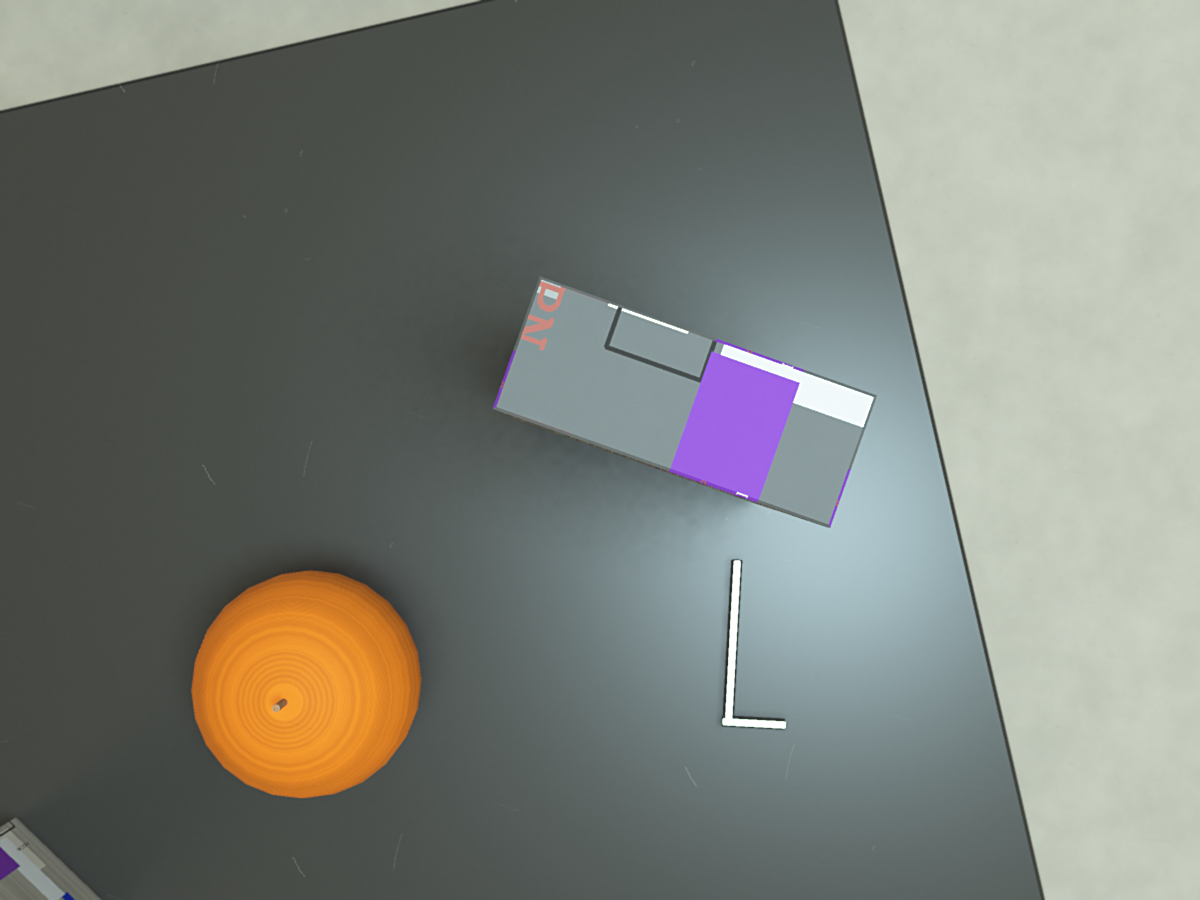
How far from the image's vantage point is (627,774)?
50.3 centimetres

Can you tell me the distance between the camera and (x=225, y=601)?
50.3 cm

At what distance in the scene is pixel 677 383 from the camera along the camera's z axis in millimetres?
337

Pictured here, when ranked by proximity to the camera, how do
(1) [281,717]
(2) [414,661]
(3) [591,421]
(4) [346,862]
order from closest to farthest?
(3) [591,421] → (1) [281,717] → (2) [414,661] → (4) [346,862]

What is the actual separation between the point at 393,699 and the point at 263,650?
4.7 centimetres

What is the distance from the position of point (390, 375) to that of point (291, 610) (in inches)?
4.17

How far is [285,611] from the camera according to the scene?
44.0 centimetres

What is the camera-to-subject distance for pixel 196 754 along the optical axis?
50.3 cm

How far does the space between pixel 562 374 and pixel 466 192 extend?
18.9 cm

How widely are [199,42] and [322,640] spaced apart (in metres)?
0.935

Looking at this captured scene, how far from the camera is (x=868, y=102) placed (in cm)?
121.4

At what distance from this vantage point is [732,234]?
0.503 meters

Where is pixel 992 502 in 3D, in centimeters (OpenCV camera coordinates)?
(36.1, 4.8, 121.4)

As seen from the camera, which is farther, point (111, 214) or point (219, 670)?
point (111, 214)

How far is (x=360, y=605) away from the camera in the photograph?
451mm

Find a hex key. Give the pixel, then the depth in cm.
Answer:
(732,662), 49.9 cm

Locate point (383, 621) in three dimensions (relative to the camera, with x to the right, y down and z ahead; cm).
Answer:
(-7.4, 5.9, 45.4)

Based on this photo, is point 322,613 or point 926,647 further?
point 926,647
